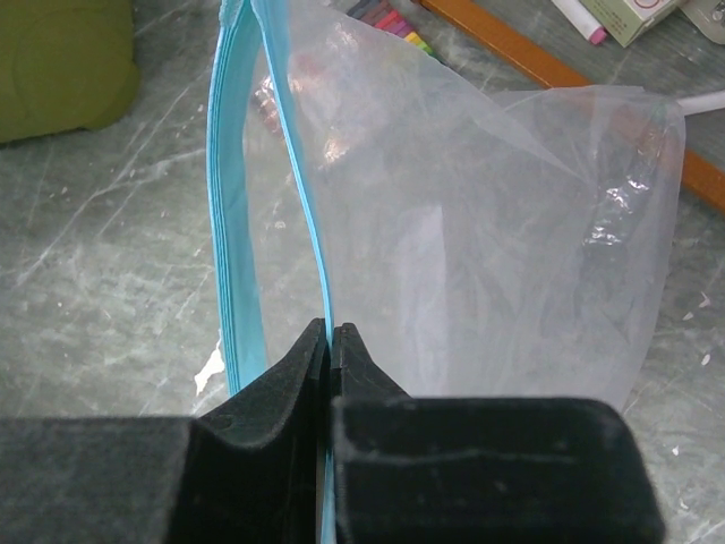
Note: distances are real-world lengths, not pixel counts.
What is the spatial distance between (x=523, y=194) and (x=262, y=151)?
21.2 centimetres

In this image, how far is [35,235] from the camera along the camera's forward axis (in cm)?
43.0

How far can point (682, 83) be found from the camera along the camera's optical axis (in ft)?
1.208

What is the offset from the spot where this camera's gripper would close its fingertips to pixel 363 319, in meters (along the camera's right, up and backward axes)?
(0.009, -0.017, -0.220)

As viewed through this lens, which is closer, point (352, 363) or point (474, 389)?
point (352, 363)

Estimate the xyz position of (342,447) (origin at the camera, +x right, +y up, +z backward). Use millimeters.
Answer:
(-1, -12, -33)

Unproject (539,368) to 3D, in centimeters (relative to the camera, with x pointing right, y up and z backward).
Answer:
(12.4, -6.8, -34.5)

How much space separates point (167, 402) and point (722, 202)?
0.438 m

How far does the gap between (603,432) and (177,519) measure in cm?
3.0

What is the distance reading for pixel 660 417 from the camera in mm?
348

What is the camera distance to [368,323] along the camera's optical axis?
0.368 m

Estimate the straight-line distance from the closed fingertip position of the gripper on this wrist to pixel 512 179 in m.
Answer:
0.245

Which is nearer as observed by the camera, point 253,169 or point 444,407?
point 444,407

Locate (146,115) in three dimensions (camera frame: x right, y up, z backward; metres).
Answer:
(-0.191, 0.139, -0.428)

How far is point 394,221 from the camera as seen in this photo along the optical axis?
1.202ft

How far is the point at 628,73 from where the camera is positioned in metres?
0.374

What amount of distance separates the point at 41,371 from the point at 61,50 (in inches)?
10.33

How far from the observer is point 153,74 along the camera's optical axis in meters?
0.432

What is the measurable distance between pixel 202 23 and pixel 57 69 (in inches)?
5.54

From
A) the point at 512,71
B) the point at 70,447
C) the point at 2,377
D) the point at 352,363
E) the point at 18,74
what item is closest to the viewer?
the point at 70,447

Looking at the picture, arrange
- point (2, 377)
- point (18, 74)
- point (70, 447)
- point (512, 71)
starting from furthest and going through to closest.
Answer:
point (2, 377) → point (512, 71) → point (18, 74) → point (70, 447)

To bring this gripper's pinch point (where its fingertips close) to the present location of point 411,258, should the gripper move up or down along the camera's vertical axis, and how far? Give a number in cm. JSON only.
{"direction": "up", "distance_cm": 2.8}

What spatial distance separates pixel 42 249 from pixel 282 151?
234 millimetres

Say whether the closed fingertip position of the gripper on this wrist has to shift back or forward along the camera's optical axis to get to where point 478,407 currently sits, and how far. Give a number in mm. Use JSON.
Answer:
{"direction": "back", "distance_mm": 114}

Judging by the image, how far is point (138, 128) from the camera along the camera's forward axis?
427 mm

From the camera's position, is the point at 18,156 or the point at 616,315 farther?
the point at 18,156

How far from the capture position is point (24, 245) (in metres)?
0.431
